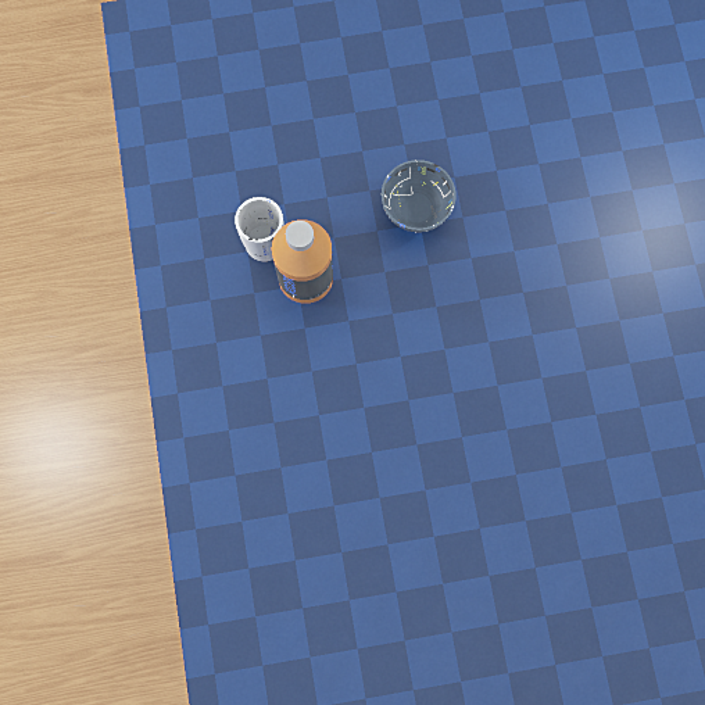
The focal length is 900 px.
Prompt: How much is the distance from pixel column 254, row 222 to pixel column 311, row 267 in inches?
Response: 6

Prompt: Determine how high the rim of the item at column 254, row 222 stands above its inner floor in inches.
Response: 3

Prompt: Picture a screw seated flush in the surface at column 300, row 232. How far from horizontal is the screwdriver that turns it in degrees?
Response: 90

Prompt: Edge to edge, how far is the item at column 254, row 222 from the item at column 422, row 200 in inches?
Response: 5

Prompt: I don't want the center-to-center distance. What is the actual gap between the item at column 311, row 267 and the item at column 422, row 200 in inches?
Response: 3

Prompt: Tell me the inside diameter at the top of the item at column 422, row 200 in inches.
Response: 3

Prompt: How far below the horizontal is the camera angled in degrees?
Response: 77

